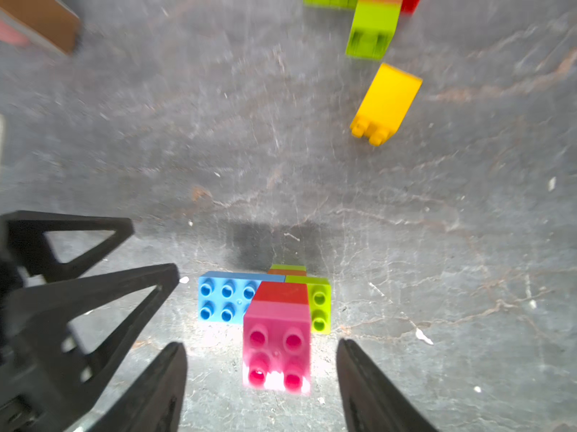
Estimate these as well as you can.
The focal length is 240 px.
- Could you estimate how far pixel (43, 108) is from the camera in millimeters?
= 241
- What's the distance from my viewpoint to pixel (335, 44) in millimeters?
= 223
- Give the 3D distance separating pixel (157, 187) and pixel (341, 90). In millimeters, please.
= 197
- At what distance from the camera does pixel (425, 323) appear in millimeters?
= 221
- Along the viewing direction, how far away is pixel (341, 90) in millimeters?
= 223
